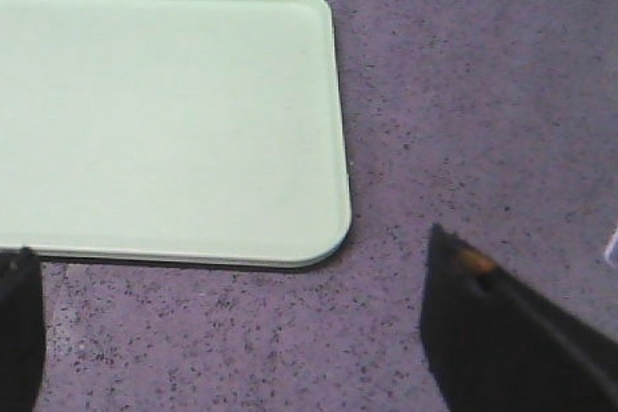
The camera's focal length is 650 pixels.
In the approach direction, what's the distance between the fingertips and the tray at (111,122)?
29.4 cm
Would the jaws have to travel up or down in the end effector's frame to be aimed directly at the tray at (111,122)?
down
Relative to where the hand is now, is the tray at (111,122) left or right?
left
